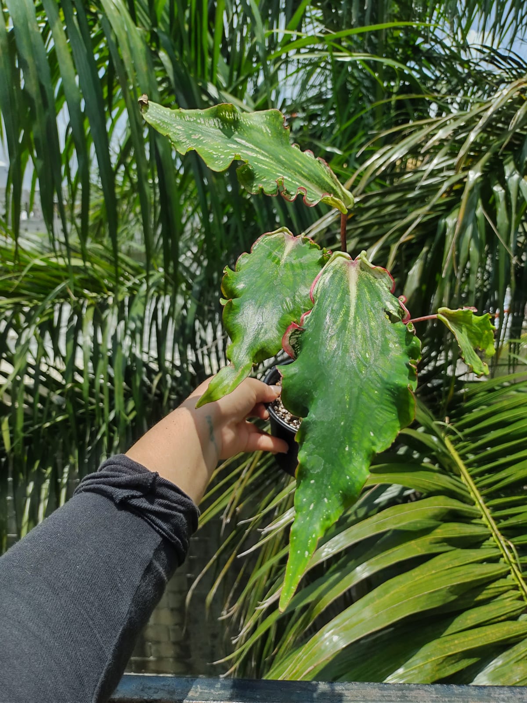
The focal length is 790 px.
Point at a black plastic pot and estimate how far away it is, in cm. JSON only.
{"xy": [282, 428], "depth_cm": 89.2}
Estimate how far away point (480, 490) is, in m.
0.938
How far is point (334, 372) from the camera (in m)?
0.589
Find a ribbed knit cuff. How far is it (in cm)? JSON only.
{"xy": [147, 499], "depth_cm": 71.2}
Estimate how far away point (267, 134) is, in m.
0.754
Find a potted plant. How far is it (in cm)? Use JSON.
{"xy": [315, 320], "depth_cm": 61.2}
